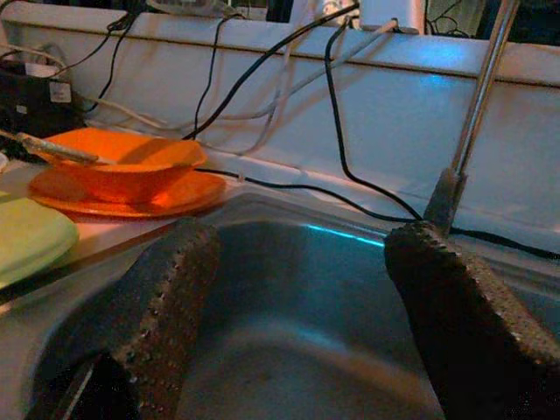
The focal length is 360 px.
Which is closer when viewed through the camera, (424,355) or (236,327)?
(424,355)

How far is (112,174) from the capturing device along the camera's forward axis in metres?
0.35

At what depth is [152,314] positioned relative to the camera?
60 mm

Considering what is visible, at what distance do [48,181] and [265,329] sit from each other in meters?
0.32

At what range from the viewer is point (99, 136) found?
0.47 meters

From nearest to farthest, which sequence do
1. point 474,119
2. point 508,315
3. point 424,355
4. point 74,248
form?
1. point 508,315
2. point 424,355
3. point 74,248
4. point 474,119

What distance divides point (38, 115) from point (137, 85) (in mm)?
182

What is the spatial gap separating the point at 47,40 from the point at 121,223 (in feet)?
1.86

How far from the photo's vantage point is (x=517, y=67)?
372mm

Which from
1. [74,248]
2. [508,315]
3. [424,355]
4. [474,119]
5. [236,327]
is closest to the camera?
[508,315]

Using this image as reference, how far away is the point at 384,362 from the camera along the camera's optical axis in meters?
0.43

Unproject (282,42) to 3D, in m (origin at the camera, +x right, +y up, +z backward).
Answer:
(0.003, 0.204, -0.435)

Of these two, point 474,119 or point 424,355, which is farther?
point 474,119

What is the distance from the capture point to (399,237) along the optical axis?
0.10 m

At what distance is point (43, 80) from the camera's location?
1.999 feet

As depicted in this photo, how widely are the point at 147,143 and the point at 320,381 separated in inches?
15.13

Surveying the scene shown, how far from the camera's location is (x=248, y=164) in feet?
1.83

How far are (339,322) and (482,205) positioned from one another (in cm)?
23.6

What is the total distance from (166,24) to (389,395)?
1.981 ft

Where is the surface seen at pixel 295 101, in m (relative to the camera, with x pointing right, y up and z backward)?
(0.022, 0.148, -0.497)

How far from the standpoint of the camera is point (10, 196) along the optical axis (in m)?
0.34

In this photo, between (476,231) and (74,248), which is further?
(476,231)

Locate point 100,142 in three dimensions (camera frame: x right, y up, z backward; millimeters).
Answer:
(-241, 86, -468)
